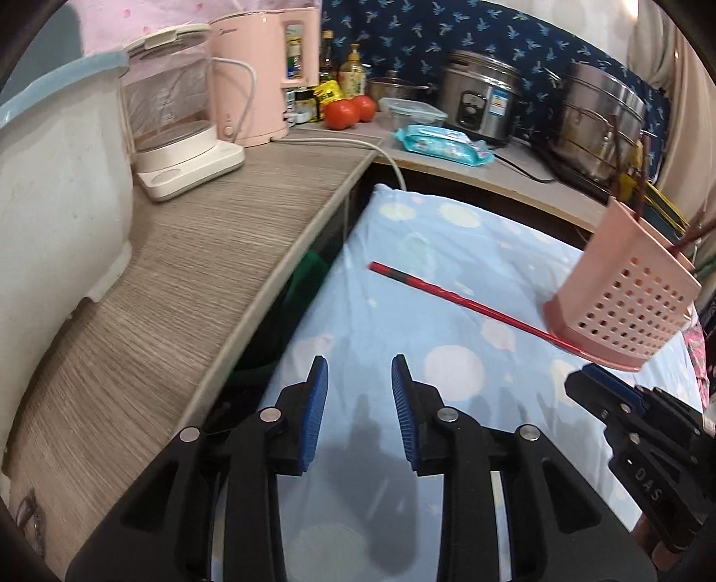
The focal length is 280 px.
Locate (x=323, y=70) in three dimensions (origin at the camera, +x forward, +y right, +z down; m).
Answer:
(0.607, -0.104, -0.641)

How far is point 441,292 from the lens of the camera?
0.243 m

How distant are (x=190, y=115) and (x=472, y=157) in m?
0.510

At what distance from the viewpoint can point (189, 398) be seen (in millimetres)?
120

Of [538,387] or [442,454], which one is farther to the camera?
[538,387]

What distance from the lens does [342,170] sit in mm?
321

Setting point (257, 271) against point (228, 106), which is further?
point (228, 106)

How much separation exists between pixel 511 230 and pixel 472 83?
48.1 cm

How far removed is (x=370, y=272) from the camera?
255 millimetres

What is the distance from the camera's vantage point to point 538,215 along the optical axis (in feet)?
1.416

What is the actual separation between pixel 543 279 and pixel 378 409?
10.07 inches

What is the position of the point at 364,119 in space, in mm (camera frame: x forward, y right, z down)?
(614, 13, -441)

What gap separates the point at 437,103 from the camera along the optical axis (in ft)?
2.061

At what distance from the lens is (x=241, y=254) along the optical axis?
0.202 meters

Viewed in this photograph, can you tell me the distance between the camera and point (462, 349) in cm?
20.5

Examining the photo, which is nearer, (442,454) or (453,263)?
(442,454)

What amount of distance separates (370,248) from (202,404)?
0.211 m
